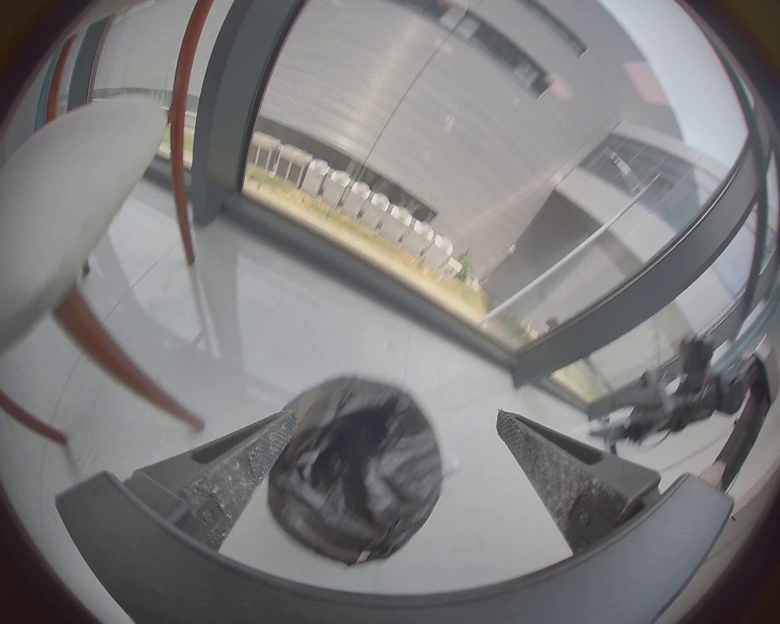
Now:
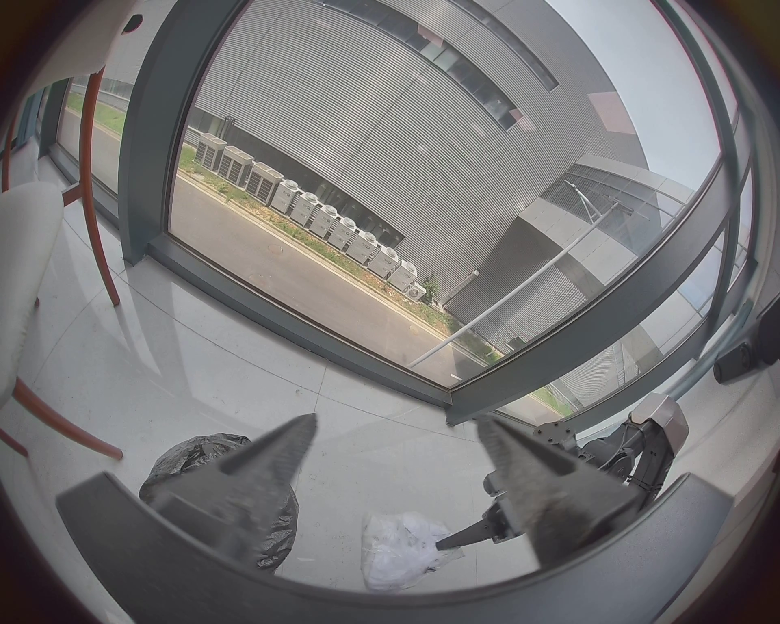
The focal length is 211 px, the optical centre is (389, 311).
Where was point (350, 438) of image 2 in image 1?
[440, 391]
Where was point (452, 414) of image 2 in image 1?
[517, 377]
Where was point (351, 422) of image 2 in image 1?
[439, 375]
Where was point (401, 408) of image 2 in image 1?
[476, 365]
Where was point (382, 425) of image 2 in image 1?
[463, 379]
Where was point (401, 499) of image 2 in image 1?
[484, 452]
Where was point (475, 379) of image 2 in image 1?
[541, 339]
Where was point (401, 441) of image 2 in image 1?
[480, 396]
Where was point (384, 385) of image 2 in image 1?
[460, 343]
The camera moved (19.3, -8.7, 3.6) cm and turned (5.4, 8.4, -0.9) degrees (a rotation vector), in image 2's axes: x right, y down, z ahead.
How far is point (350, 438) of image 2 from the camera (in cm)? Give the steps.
Same point in image 1: (440, 391)
Lens distortion: too large to triangulate
Depth: about 62.6 cm
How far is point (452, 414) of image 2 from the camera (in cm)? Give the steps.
Same point in image 1: (517, 377)
Lens distortion: too large to triangulate
Depth: about 94.4 cm
